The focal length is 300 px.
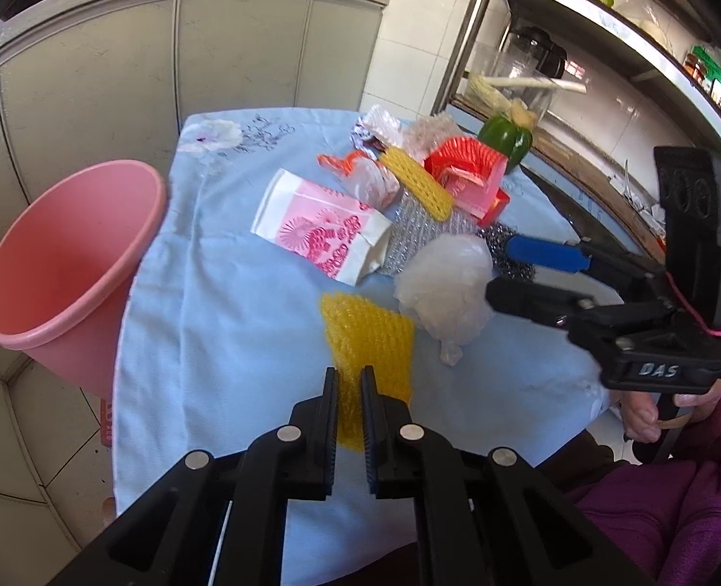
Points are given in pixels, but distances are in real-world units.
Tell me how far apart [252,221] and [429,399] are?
18.2cm

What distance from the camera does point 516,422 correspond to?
0.528 feet

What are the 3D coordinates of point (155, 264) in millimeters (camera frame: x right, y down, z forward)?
(-137, -20, 166)

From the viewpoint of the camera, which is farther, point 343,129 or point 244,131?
point 343,129

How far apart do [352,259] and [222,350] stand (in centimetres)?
9.6

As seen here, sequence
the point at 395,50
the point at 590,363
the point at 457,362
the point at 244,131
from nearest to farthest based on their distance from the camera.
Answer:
the point at 457,362, the point at 590,363, the point at 244,131, the point at 395,50

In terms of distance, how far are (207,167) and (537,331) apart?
0.339 meters

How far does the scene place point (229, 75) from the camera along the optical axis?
0.540 meters

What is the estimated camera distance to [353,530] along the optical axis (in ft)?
0.348

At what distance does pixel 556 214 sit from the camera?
0.369m

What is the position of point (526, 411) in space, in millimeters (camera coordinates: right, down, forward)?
(113, 79, 168)

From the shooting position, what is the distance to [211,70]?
0.489 m

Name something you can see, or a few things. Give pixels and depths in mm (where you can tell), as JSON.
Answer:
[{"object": "blue tablecloth", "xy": [237, 322], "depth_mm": 166}, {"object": "yellow foam net", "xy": [370, 341]}, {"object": "pink bucket", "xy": [67, 273]}]

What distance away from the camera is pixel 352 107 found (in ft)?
3.381

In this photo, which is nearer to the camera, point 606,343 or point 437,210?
point 606,343

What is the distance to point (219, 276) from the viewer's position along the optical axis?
181 millimetres

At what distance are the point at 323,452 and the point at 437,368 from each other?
120 mm

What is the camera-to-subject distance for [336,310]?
0.141 meters
